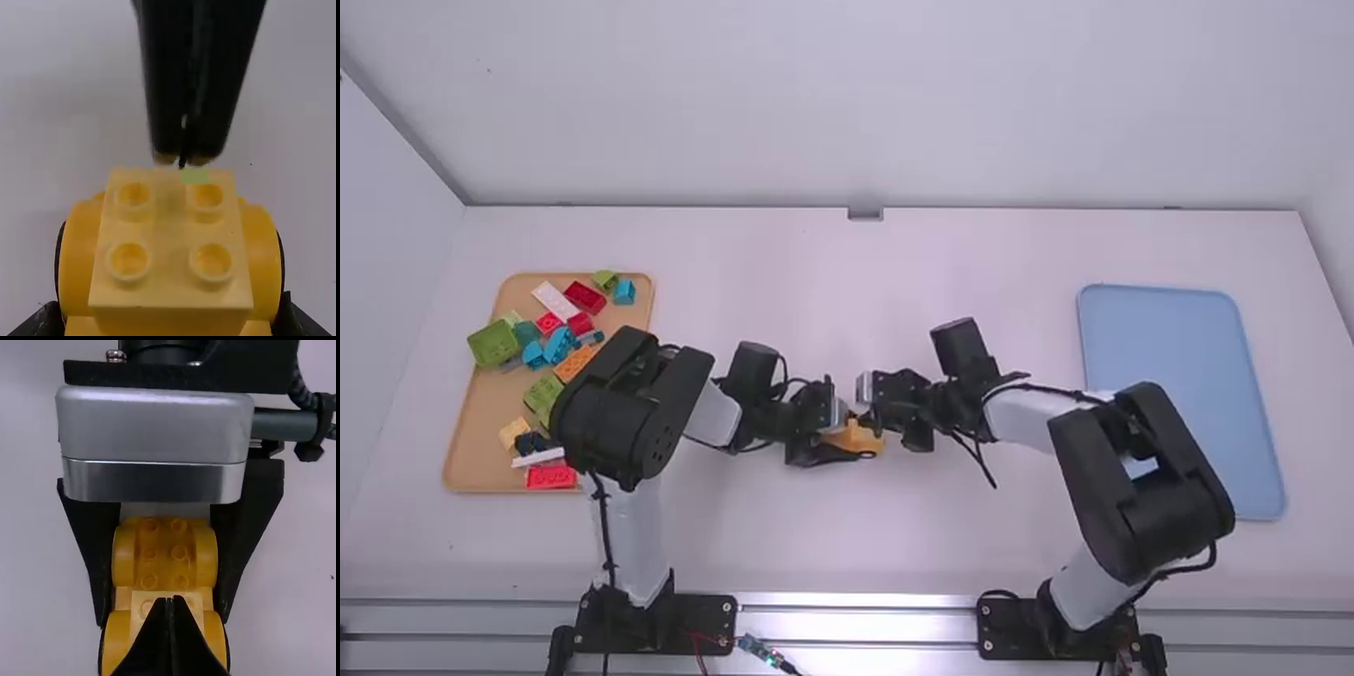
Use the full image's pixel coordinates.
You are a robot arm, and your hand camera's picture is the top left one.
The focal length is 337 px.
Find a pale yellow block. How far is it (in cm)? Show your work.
Location: (171, 284)
Opposite edges: (96, 253), (246, 253)
Size in the image = 246 - 96 = 150 px
True size ~ 3.1 cm
Depth = focal length * true size / size in the image = 337 * 3.1 / 150 = 7.0 cm
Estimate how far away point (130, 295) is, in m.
0.065
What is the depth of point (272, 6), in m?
0.238
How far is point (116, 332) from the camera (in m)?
0.072
